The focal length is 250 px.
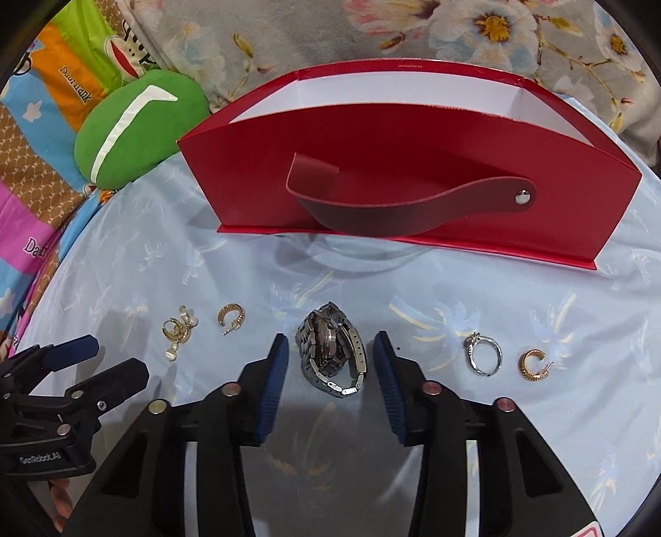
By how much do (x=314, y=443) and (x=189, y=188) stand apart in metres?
0.322

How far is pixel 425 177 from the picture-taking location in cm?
12.6

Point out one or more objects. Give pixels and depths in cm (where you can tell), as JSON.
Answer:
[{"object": "gold hoop", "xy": [231, 316]}, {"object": "red box", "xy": [413, 174], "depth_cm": 12.7}, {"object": "silver ring", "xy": [484, 354]}, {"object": "silver metal watch", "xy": [332, 352], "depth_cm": 11.6}]

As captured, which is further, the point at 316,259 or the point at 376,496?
the point at 316,259

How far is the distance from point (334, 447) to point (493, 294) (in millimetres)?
121

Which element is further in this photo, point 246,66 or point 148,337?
point 246,66

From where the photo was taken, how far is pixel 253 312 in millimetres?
152

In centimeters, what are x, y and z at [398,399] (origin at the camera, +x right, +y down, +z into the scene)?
(2.2, 4.0, 7.6)

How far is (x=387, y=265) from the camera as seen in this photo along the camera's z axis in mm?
156

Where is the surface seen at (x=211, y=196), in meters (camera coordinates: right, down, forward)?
(-0.097, -0.065, 0.182)

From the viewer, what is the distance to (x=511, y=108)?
0.224 metres

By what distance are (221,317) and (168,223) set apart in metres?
0.170

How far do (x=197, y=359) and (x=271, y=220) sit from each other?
0.113 m

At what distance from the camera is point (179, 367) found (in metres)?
0.136

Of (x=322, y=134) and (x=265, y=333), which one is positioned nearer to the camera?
(x=322, y=134)

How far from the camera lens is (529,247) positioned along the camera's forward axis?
138 millimetres

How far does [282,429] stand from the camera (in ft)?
0.354

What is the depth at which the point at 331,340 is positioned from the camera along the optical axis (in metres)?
0.118
